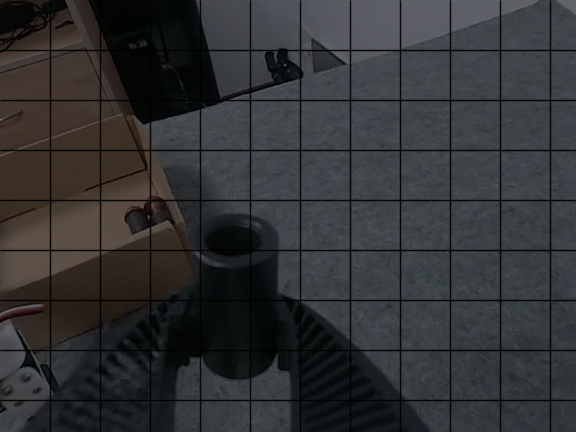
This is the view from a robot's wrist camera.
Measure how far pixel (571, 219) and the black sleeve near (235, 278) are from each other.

35.2 cm

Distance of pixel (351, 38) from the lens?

125.6 cm

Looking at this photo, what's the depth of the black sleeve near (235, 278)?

11.1 cm

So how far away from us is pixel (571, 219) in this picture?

38.5 cm

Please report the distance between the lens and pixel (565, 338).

32.0 cm

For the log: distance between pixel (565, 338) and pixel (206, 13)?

147.7 cm

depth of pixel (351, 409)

9.2 cm

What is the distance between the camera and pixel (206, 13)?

155.2 cm

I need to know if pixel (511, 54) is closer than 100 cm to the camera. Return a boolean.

true

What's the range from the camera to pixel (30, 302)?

33.9 cm

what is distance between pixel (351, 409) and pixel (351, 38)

126.3 cm

